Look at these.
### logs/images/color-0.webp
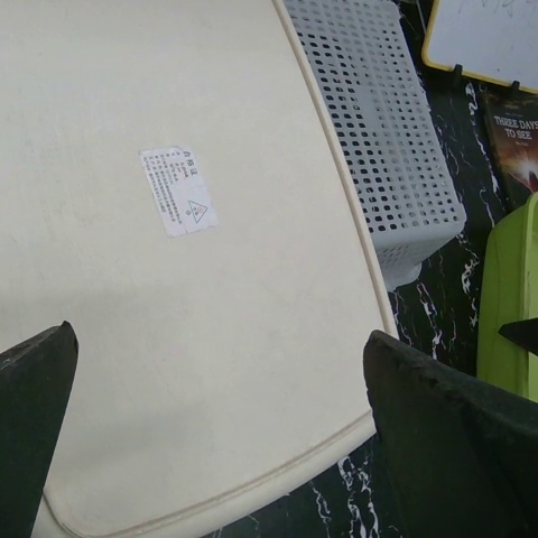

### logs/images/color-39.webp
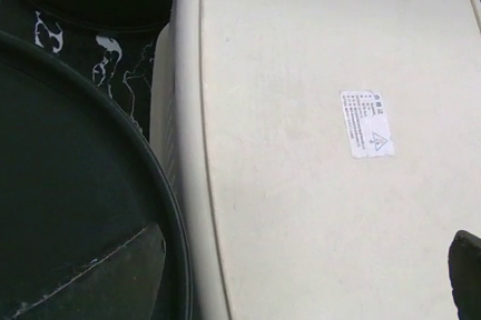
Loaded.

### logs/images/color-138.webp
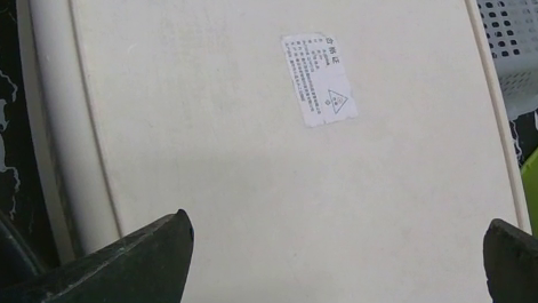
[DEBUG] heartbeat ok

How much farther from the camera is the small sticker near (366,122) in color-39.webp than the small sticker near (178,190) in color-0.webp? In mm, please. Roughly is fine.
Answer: 67 millimetres
